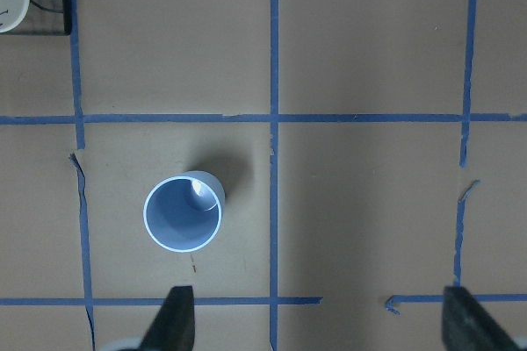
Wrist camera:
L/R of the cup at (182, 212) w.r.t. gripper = left
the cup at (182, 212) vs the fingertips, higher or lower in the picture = higher
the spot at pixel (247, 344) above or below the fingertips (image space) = below
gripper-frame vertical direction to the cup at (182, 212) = down
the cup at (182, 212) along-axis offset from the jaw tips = 0.336 metres
